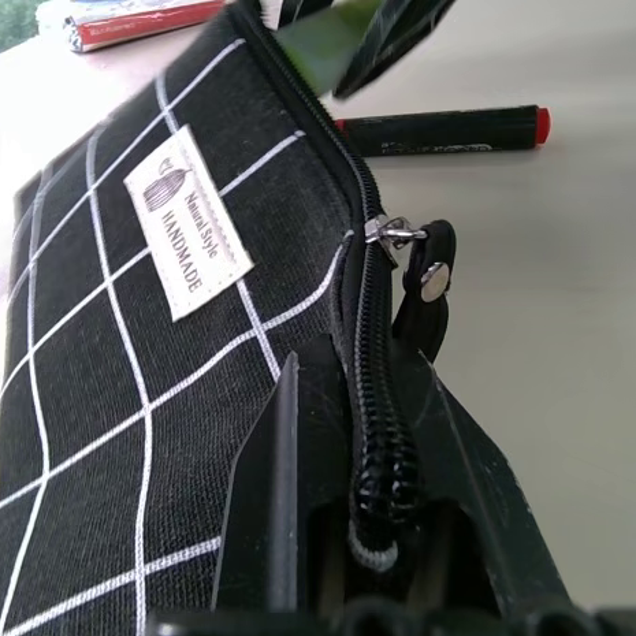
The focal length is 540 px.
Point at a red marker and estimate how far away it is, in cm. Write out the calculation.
Pixel: (442, 130)
Edges: (442, 112), (445, 153)
Size in the image = sqrt((445 - 442)^2 + (153 - 112)^2) = 41 px
True size: about 1.8 cm
Depth = focal length * true size / size in the image = 540 * 1.8 / 41 = 23.7 cm
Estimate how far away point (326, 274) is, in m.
0.110
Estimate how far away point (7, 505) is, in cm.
14.0
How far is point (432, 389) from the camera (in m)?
0.076
